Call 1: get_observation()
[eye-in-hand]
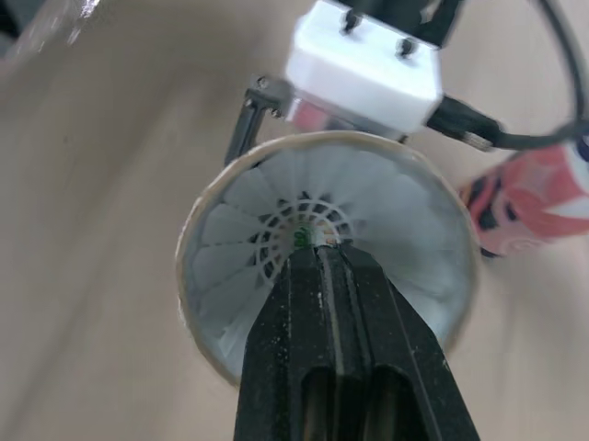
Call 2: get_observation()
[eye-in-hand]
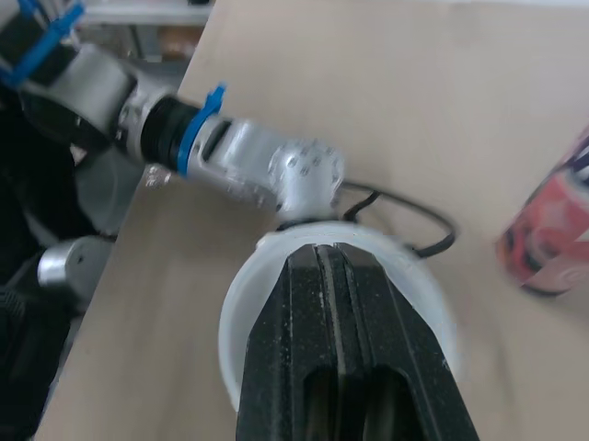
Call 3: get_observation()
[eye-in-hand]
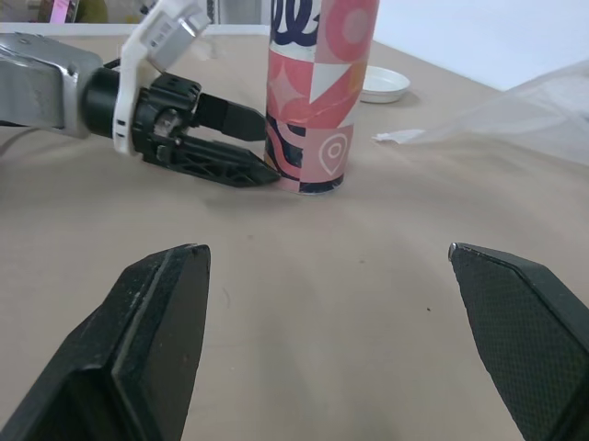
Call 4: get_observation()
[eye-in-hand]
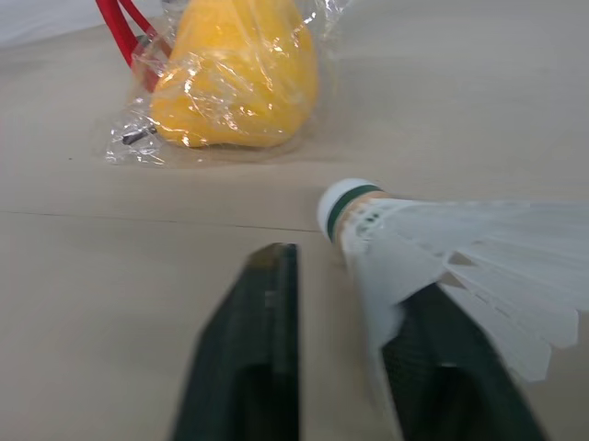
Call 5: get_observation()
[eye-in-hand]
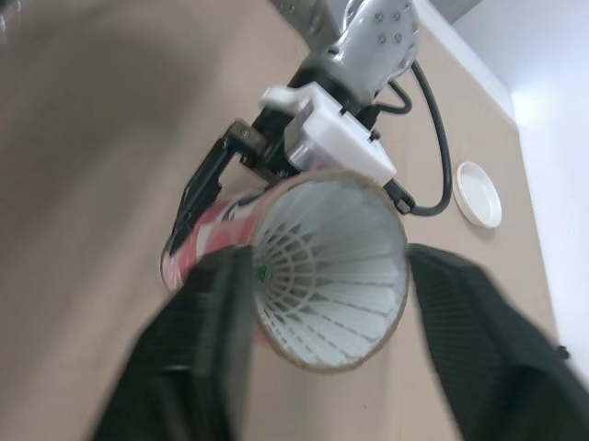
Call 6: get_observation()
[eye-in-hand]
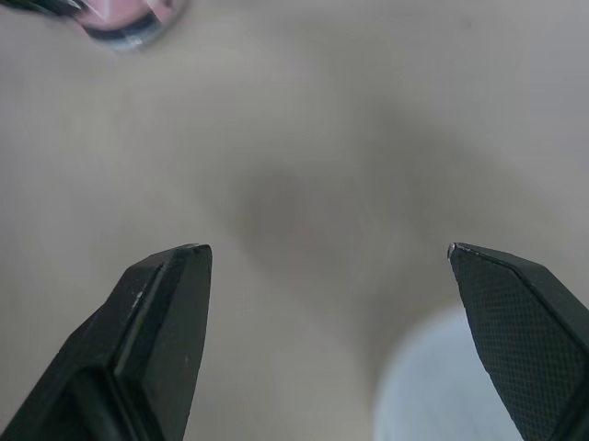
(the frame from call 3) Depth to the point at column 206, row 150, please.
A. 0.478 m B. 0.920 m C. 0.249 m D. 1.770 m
C
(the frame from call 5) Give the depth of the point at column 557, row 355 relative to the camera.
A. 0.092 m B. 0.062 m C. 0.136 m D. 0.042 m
B
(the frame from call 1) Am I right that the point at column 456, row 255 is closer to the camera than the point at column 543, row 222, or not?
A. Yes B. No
A
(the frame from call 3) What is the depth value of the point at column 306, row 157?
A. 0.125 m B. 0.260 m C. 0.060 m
B
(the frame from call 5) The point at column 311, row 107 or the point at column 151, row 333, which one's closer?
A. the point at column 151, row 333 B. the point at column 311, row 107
A
